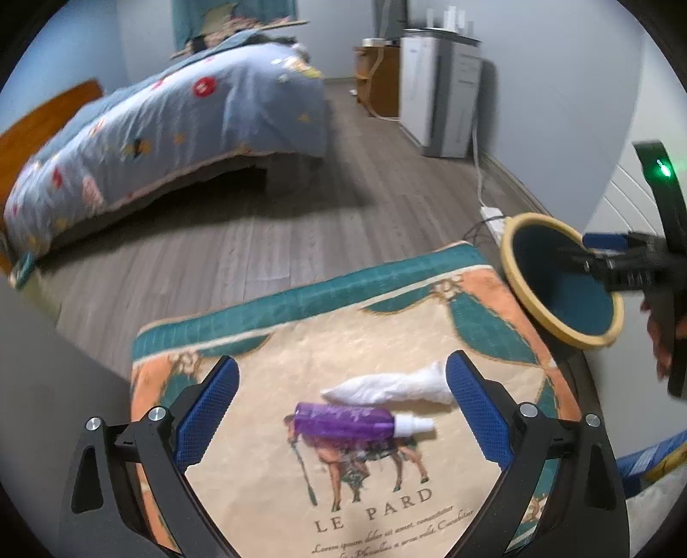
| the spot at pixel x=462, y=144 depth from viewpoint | 0.998 m |
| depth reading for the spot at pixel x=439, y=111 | 0.878 m |
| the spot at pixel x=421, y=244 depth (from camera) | 0.700 m |
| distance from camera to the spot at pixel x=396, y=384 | 0.228 m |
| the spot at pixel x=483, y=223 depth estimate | 0.753 m |
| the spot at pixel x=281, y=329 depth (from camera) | 0.285 m |
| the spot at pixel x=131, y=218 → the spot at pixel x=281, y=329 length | 1.130 m |
